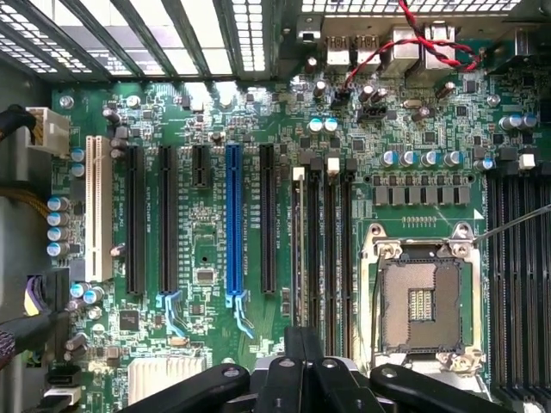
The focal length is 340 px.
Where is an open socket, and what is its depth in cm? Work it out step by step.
Location: (423, 301)
Edges: (359, 291), (480, 299)
Span in pixels = √((480 − 359)² + (299 − 291)²) = 121 px
True span ≈ 7.8 cm
Depth = focal length × true span / span in pixels = 340 × 7.8 / 121 = 21.9 cm
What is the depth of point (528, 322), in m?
0.210
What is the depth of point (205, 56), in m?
0.187
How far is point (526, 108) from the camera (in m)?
0.217
